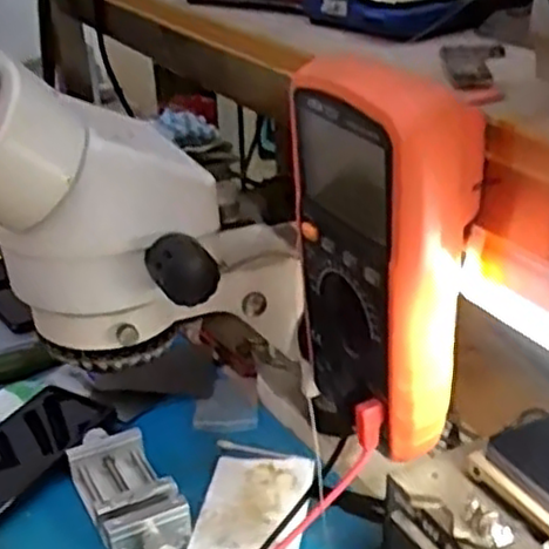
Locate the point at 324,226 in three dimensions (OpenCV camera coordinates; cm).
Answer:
(2.3, -2.1, 39.1)

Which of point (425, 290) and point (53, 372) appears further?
point (53, 372)

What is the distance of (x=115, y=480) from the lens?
1.937ft

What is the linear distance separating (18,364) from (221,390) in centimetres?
18.5

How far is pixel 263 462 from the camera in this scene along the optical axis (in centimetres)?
60.2

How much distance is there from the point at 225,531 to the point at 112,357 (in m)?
0.158

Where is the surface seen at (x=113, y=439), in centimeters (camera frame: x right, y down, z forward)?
(-12.0, 12.2, 59.8)

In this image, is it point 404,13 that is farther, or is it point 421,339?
point 404,13

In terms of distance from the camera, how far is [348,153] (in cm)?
44.5

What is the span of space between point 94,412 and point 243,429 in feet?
0.431

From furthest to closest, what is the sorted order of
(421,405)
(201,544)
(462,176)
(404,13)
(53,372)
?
(53,372) → (201,544) → (404,13) → (421,405) → (462,176)

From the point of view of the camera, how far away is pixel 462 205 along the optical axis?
35.2 cm

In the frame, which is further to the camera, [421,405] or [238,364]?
[238,364]

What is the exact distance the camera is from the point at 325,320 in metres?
0.428

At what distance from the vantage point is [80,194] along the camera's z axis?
40.4 centimetres

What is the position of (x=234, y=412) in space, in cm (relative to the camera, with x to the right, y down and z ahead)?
(-3.3, 11.3, 66.7)

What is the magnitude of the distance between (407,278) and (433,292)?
0.048 ft

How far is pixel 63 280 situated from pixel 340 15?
21.8 cm

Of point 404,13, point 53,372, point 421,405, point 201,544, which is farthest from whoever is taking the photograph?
point 53,372

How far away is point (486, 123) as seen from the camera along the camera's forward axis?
1.124 ft

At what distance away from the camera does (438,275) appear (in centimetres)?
35.7

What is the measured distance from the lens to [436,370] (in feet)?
1.263
